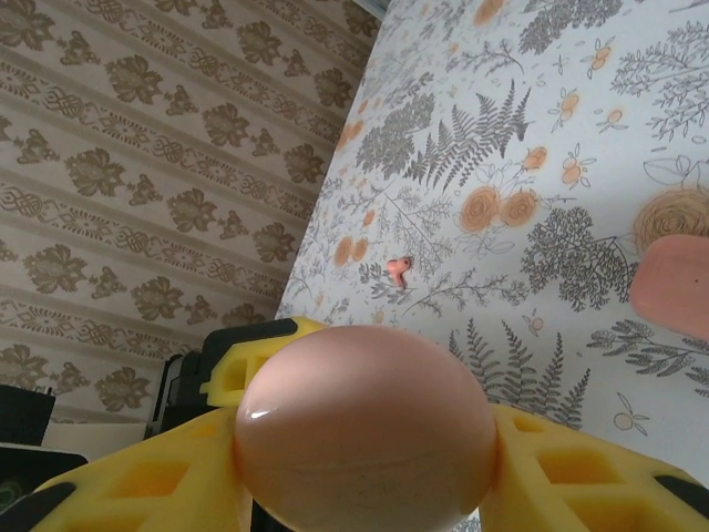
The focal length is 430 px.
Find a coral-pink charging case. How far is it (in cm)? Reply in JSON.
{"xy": [670, 283], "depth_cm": 19.5}
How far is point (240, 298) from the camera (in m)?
0.701
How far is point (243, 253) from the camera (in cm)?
69.6
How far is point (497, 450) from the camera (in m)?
0.075
